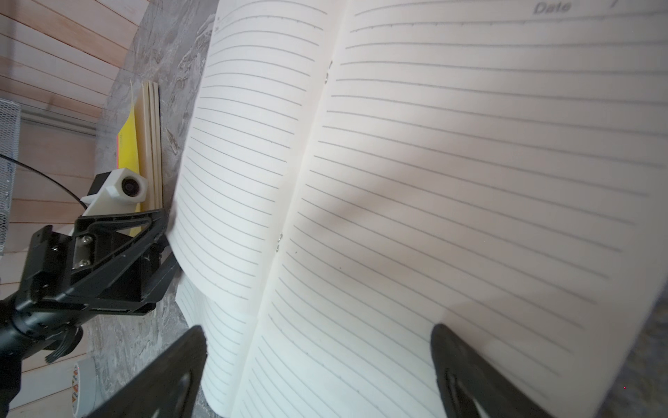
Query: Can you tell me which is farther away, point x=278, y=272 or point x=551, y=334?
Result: point x=278, y=272
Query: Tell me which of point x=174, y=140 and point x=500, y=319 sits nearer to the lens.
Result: point x=500, y=319
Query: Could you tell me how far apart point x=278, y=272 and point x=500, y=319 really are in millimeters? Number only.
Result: 115
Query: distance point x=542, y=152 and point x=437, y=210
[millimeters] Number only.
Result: 39
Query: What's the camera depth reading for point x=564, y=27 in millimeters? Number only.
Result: 81
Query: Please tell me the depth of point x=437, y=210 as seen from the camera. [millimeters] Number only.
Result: 101
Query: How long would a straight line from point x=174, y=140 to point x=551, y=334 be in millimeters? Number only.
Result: 371
